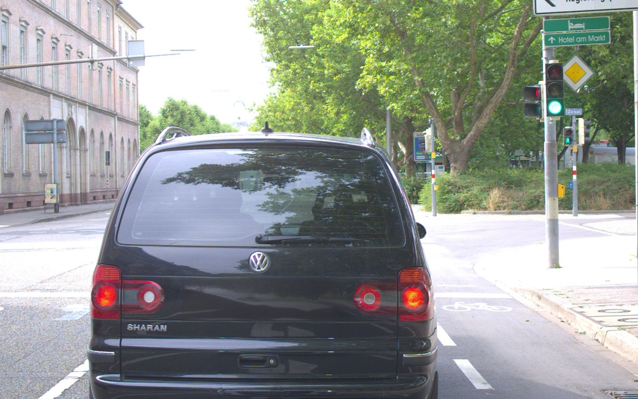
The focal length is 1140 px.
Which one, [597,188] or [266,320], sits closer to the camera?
[266,320]

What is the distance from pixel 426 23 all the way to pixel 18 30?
18235 millimetres

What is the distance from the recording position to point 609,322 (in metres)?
11.2

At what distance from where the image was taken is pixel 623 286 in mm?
14351

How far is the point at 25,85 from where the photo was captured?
5085cm

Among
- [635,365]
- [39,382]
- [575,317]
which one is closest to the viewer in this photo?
[39,382]

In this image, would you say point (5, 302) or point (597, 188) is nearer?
point (5, 302)

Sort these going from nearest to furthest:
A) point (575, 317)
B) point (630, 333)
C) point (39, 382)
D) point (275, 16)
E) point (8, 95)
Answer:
point (39, 382) → point (630, 333) → point (575, 317) → point (8, 95) → point (275, 16)

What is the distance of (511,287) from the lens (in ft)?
51.3

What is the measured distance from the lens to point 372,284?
5.28 meters

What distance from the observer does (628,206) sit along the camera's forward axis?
38356 millimetres

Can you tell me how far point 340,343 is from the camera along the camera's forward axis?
5201mm

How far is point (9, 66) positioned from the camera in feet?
157

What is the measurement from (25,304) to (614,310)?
6659 mm

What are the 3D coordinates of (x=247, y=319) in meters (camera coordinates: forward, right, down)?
(5.10, -0.31, 0.55)

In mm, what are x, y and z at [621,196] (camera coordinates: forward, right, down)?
(38564, 10331, 33)

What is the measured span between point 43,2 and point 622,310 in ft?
152

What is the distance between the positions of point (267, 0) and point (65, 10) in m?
10.8

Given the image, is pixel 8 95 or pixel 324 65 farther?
pixel 324 65

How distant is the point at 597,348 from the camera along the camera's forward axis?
10.4 m

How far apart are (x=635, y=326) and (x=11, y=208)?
3993cm

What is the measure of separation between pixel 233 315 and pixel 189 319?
0.20 m

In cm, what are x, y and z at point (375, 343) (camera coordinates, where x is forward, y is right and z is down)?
(512, 26, 66)
